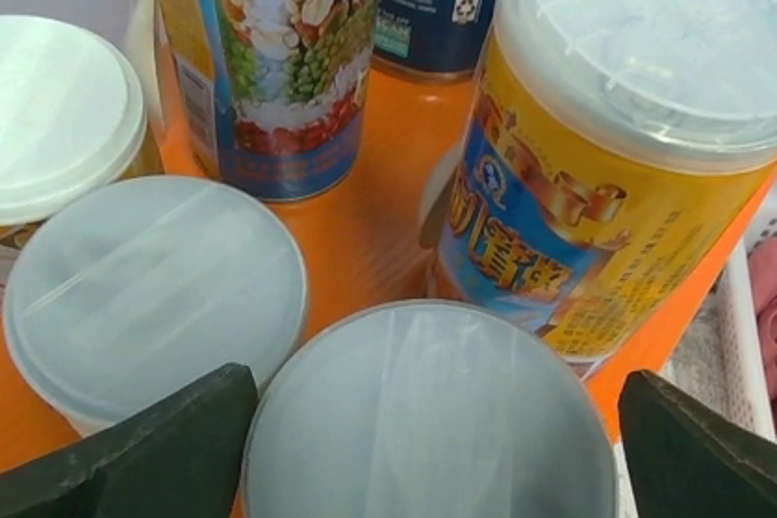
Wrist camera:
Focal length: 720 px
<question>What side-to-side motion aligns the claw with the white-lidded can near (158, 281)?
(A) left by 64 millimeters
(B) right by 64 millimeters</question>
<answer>A</answer>
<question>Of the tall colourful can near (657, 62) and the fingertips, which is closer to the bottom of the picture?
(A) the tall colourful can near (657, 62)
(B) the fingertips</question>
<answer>B</answer>
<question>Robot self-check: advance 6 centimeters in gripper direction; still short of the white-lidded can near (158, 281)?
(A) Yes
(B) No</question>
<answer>B</answer>
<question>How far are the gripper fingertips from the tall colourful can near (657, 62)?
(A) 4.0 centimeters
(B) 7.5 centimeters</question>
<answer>B</answer>
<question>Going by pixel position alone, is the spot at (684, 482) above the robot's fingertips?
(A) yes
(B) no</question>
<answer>B</answer>
